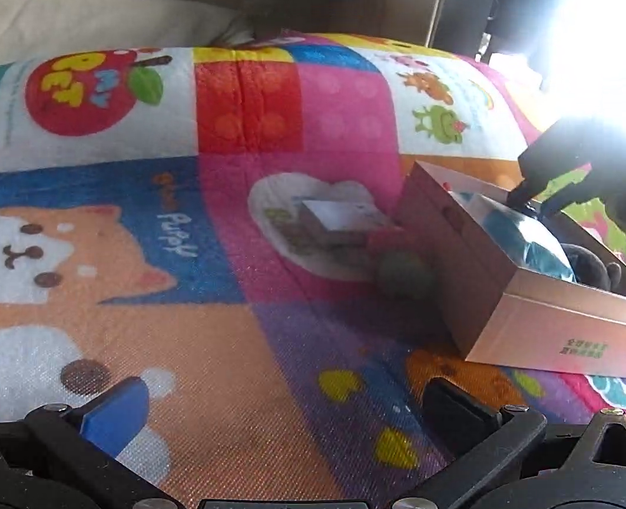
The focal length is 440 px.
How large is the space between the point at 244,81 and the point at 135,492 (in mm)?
389

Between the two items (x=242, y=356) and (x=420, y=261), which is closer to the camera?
(x=242, y=356)

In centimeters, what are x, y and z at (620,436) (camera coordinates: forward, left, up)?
(7.7, -7.2, -4.0)

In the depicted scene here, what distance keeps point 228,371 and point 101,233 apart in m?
0.148

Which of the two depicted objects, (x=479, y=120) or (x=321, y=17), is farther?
(x=321, y=17)

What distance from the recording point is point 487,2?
0.973 metres

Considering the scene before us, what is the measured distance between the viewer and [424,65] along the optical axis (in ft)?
1.693

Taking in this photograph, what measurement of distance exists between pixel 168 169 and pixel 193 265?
137 millimetres

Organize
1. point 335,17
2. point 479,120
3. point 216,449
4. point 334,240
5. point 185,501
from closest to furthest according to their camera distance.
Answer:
point 185,501
point 216,449
point 334,240
point 479,120
point 335,17

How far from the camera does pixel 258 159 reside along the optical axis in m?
0.401

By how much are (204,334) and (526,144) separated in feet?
1.592

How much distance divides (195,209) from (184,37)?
0.718 m

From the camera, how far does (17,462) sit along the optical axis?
76mm

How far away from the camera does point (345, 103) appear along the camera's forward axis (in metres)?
0.422

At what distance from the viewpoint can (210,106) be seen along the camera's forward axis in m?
0.382

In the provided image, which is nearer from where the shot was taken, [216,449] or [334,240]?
[216,449]

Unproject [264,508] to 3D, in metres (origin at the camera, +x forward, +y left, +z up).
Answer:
(0.061, 0.007, -0.040)

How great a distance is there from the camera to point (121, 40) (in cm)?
82.7

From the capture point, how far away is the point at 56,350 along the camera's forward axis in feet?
0.577

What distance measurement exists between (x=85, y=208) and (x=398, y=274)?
0.775 ft

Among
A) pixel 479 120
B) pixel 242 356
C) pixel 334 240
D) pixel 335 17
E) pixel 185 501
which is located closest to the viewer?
pixel 185 501

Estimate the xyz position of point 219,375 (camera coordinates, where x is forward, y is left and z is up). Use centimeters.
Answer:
(19.6, 4.3, -5.6)

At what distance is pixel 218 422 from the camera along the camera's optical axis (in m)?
0.172
